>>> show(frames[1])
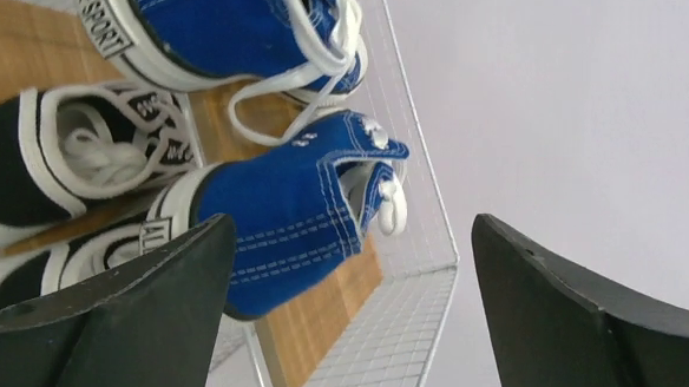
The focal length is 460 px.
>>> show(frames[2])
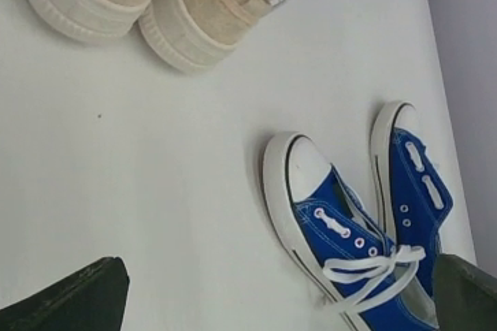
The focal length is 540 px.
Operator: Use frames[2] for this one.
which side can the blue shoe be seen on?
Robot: right
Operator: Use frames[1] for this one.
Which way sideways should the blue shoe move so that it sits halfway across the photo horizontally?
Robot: right
